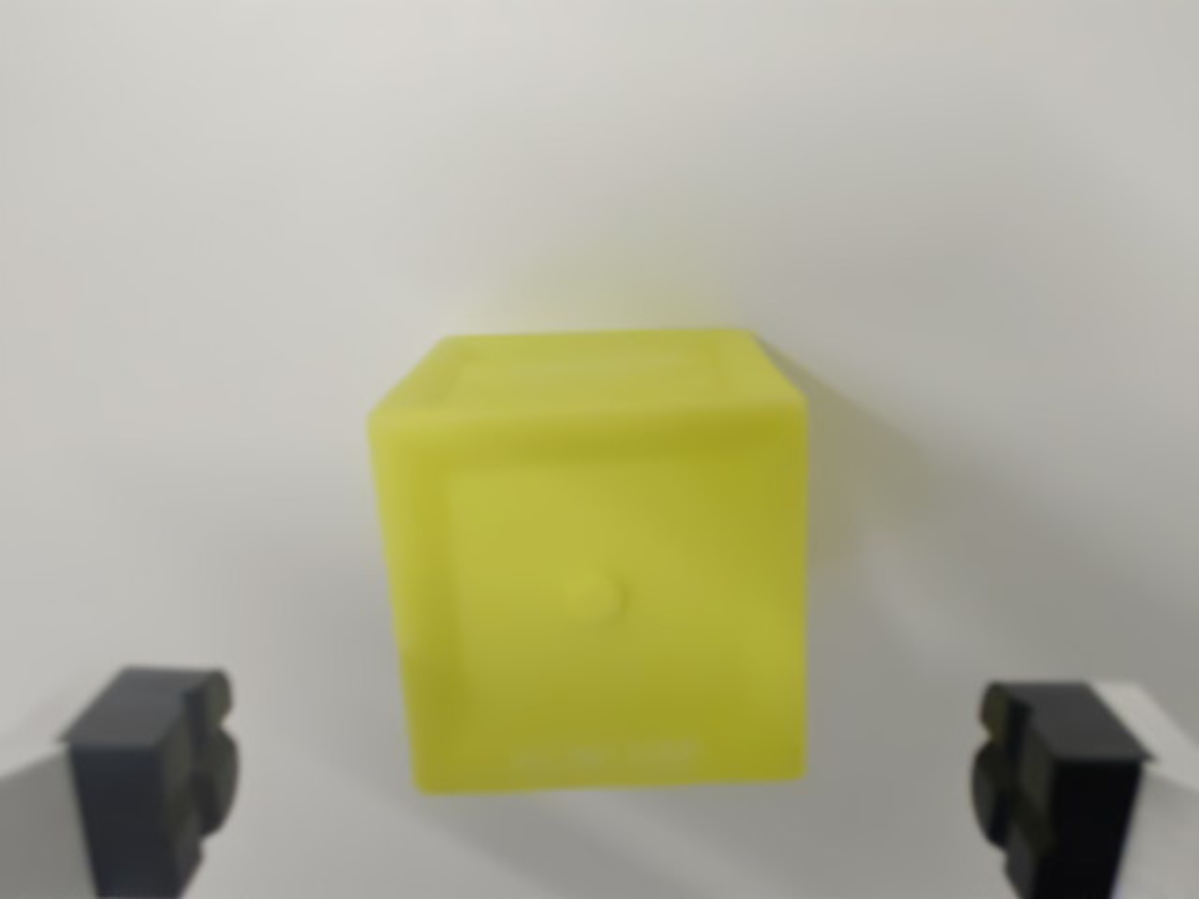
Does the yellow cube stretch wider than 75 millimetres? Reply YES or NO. NO
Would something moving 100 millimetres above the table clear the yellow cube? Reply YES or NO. YES
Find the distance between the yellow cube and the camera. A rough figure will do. 122 millimetres
